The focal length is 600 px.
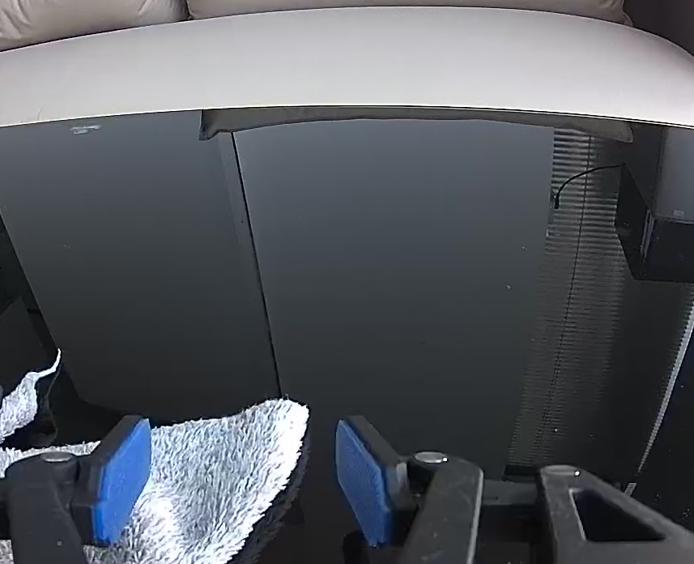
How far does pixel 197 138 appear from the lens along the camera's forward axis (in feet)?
1.59

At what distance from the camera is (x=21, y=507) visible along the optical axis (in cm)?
7.1

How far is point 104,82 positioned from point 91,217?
0.61m

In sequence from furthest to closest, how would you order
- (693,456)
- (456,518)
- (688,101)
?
1. (688,101)
2. (693,456)
3. (456,518)

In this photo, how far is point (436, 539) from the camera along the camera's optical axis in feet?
0.24

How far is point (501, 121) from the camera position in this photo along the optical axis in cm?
46.1

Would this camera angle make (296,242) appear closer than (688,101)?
Yes

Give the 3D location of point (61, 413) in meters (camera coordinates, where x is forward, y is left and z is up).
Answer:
(0.232, 0.120, -0.056)

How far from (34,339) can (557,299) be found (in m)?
0.26

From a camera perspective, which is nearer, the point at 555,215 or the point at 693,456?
the point at 693,456

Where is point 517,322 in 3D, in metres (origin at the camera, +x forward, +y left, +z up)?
(0.270, -0.079, -0.018)

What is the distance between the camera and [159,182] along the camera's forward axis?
16.51 inches

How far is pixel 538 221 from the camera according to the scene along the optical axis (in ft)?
1.12

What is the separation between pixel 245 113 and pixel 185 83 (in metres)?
0.36

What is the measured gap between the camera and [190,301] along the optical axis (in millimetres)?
294

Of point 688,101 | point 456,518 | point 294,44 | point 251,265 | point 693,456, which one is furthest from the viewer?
point 294,44

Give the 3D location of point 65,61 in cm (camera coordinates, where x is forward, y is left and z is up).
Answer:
(106.6, 55.1, 45.2)

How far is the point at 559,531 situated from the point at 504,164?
0.36 meters

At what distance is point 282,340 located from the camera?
266 mm

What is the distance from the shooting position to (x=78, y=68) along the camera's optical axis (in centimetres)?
99.5

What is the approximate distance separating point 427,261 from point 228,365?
12.0 centimetres

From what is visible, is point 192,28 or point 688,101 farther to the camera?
point 192,28

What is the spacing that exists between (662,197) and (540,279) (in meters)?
0.14
